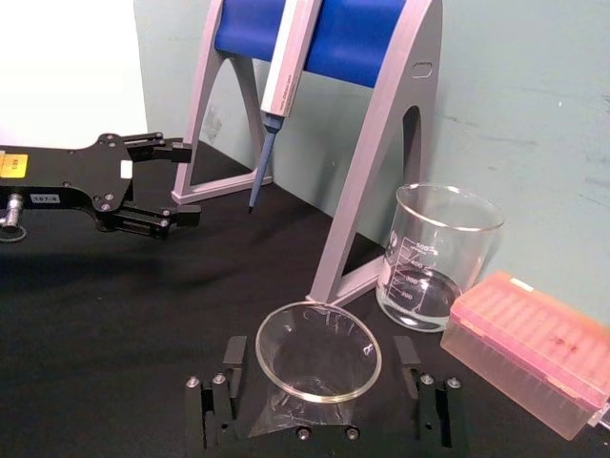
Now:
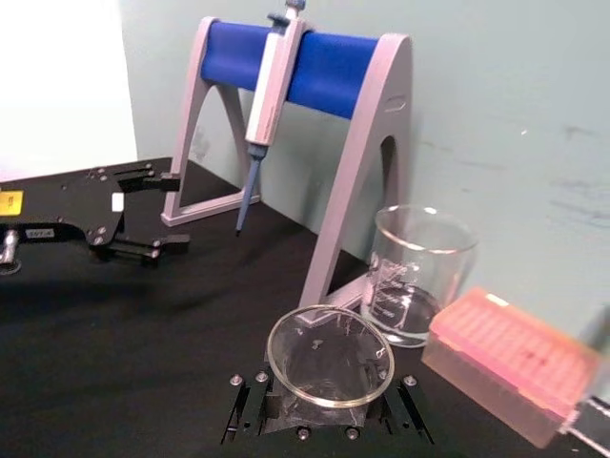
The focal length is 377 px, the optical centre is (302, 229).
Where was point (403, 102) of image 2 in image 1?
[430, 69]
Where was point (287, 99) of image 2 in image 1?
[305, 68]
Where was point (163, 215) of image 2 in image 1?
[173, 192]
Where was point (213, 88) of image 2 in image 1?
[227, 61]
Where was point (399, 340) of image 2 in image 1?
[415, 323]
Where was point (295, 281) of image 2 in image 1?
[308, 262]
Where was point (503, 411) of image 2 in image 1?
[528, 400]
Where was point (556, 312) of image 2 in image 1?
[586, 298]
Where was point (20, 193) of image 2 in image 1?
[25, 156]
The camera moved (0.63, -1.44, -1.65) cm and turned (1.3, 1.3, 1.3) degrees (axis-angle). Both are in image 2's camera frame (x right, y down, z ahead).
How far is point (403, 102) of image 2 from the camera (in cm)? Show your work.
Same point in image 1: (430, 69)
Lens distortion: small
Corrected for the turn = (430, 69) rotated by (-1.3, -1.3, -1.3) degrees = (416, 77)
Disparity in y = 77 - 102 = -25 px
Pixels from centre = 77 - 229 = -152 px
Depth = (focal length * move down - pixels from centre * move ahead) / disparity = (377 * (-1.44) - (-152) * (-1.65)) / (-25) = (-542.88 - 250.8) / (-25) = -793.68 / (-25) = 31.7 cm
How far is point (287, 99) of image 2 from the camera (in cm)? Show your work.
Same point in image 1: (305, 68)
Lens distortion: small
Corrected for the turn = (305, 68) rotated by (-1.3, -1.3, -1.3) degrees = (293, 78)
Disparity in y = 78 - 99 = -21 px
Pixels from centre = 78 - 229 = -151 px
Depth = (focal length * move down - pixels from centre * move ahead) / disparity = (377 * (-1.44) - (-151) * (-1.65)) / (-21) = (-542.88 - 249.15) / (-21) = -792.03 / (-21) = 37.7 cm
